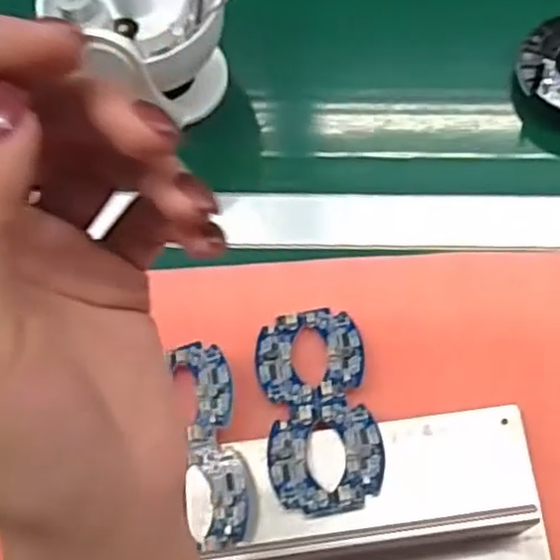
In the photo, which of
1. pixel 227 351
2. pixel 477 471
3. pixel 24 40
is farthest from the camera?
pixel 227 351

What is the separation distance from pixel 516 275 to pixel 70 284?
1.042 ft

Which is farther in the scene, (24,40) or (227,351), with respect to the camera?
(227,351)

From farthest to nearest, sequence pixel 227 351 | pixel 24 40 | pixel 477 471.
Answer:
pixel 227 351, pixel 477 471, pixel 24 40

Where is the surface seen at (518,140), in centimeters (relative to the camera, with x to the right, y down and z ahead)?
(19.4, -11.0, 52.8)

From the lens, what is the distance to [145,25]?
0.488 meters

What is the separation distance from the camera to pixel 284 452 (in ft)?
1.230

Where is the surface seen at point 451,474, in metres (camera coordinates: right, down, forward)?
(0.100, 0.114, 0.364)

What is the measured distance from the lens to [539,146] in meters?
0.514

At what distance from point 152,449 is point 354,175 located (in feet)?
1.149

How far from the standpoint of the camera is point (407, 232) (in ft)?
1.471

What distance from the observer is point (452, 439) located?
371 millimetres

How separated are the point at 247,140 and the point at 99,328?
0.396m

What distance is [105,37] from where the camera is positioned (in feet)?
1.444

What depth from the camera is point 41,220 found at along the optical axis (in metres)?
0.189

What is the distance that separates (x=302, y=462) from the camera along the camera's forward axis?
0.373 meters

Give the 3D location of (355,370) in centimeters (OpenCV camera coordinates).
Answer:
(4.7, 5.6, 39.7)

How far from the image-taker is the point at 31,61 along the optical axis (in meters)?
0.152

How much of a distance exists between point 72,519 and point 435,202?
356mm

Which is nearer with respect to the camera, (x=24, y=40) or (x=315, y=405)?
(x=24, y=40)

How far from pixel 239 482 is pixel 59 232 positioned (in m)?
0.222

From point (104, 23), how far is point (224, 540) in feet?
1.098
